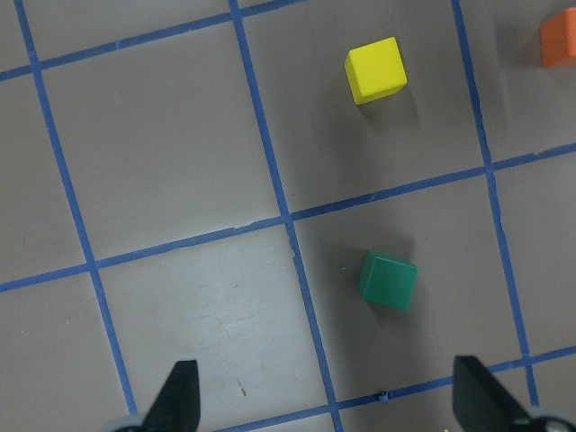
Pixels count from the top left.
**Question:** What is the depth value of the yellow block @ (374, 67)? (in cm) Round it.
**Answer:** Roughly 43 centimeters

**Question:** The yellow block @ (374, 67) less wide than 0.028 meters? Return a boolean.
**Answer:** False

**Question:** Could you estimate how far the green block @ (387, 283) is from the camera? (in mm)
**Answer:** Roughly 446 millimeters

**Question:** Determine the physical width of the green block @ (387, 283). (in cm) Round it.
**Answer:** Roughly 6 centimeters

